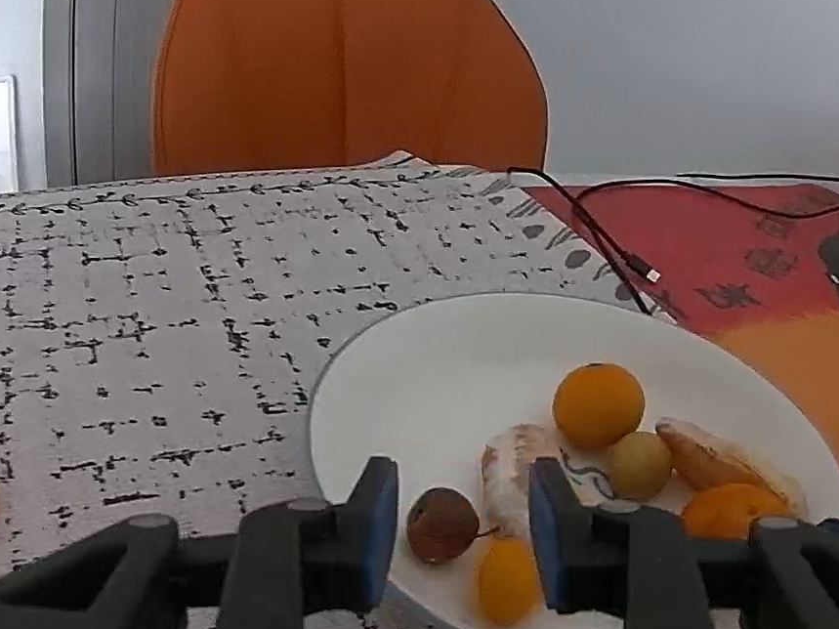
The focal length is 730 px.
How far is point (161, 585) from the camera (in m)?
0.079
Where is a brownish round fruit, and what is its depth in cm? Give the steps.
Pixel: (637, 462)
Edge pixels: (607, 479), (670, 455)
Size in the image = sqrt((670 - 607)^2 + (479 - 455)^2) = 67 px
True size: about 2.6 cm
Depth = focal length * true size / size in the image = 730 * 2.6 / 67 = 28.3 cm
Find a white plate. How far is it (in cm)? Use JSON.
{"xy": [396, 373], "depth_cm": 28.8}
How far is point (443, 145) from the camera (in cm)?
84.2
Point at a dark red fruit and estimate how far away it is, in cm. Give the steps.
Pixel: (441, 524)
Edge pixels: (415, 502), (464, 551)
Size in the image = sqrt((464 - 415)^2 + (551 - 502)^2) = 69 px
True size: about 2.3 cm
Depth = focal length * true size / size in the image = 730 * 2.3 / 69 = 24.3 cm
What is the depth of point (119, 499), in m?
0.235
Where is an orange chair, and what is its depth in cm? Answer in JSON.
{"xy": [348, 61], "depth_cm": 79.1}
